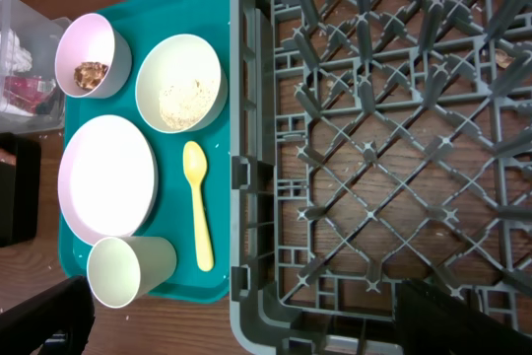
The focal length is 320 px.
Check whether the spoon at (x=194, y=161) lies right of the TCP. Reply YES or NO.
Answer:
NO
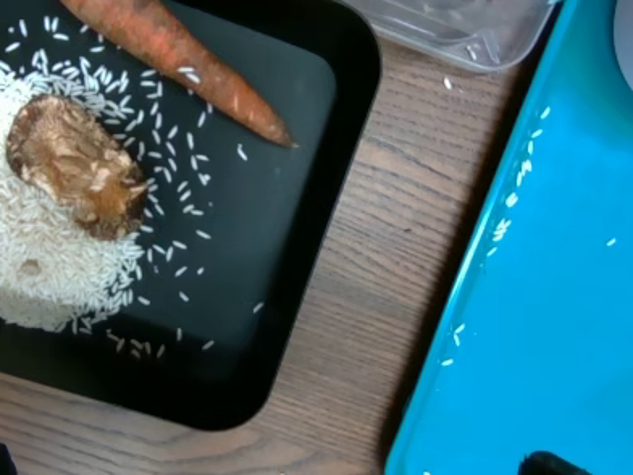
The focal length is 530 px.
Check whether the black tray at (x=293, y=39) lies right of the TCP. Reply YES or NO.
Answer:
YES
